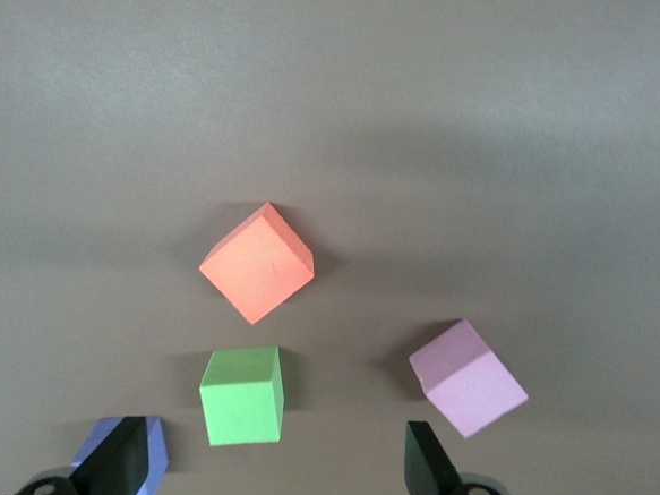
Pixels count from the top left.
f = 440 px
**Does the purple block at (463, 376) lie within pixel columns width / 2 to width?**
yes

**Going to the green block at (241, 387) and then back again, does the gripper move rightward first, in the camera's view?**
no

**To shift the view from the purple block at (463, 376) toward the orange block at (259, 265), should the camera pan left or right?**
left

